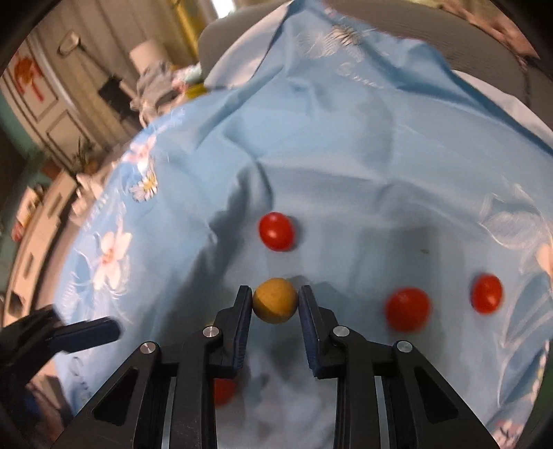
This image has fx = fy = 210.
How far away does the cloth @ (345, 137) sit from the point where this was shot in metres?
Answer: 0.158
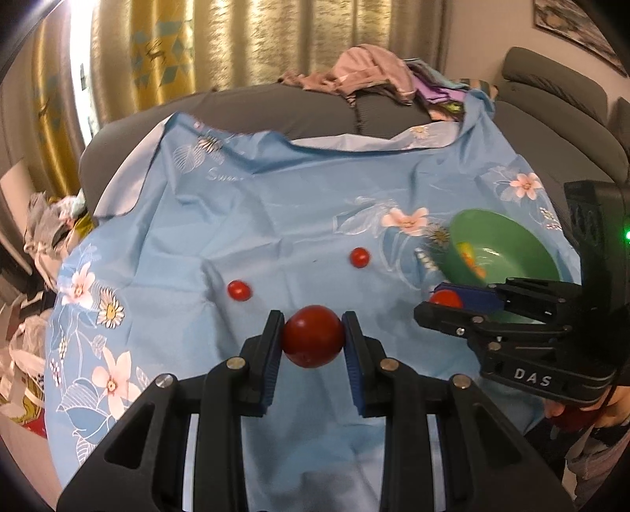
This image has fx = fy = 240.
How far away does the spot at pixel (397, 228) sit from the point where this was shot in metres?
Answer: 0.349
